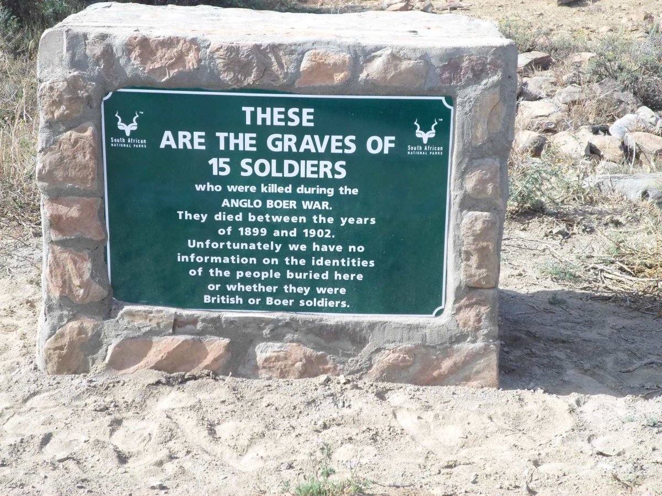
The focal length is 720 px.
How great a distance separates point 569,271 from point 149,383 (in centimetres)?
255

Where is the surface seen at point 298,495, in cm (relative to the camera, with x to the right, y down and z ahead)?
(-10, 78, 224)

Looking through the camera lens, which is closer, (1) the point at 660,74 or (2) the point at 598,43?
(1) the point at 660,74

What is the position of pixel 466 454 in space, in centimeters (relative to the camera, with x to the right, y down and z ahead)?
(49, 75, 259)

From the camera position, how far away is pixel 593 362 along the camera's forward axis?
334cm

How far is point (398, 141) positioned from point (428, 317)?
2.41 ft

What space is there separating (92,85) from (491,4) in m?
12.6

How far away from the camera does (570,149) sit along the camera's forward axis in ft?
22.2

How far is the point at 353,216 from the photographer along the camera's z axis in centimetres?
287

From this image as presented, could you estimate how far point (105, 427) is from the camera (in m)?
2.70

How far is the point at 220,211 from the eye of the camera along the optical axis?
2.88 meters

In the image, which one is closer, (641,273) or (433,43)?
(433,43)

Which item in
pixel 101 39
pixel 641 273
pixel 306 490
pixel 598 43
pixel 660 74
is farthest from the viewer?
pixel 598 43

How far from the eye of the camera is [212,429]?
2719mm

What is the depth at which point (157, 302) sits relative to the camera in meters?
2.98

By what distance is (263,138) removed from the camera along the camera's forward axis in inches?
110

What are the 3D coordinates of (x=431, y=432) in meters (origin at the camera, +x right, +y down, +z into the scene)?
(0.38, 0.71, 2.73)

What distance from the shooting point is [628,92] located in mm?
8133

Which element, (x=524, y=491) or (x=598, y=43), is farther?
(x=598, y=43)

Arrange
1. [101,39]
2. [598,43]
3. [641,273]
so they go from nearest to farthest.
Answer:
[101,39], [641,273], [598,43]

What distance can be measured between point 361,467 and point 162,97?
61.8 inches

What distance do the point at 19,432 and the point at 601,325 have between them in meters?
2.78

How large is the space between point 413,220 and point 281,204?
0.53m
